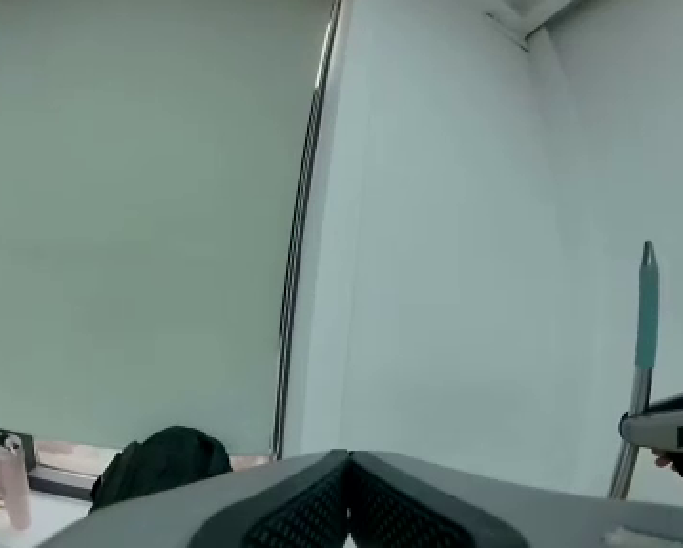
- What's the camera's distance to the spot at pixel 206,272? Answer in cm. Answer in JSON.
- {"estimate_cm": 76.4}
- Seen from the camera, which is farther off, the spot at pixel 453,400 or the spot at pixel 332,432? Answer in JSON.
- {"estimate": "spot at pixel 453,400"}
- camera distance: the spot at pixel 336,405 less than the spot at pixel 262,220? Answer in JSON.
- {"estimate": true}
- How far into the scene is the spot at pixel 611,323, counting from the camera? Answer in cm. Answer in JSON.
- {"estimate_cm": 81.6}
- Let me check the distance from the spot at pixel 206,272 to the spot at pixel 611,323. Answer in cm. Answer in JSON.
- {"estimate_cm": 137.2}
- distance the spot at pixel 493,161 and the spot at pixel 262,220
Answer in cm. Answer in JSON.
- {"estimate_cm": 80.9}
- How far from the spot at pixel 336,405 is the spot at pixel 453,400? Answer in cm. Answer in JSON.
- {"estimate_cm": 35.4}
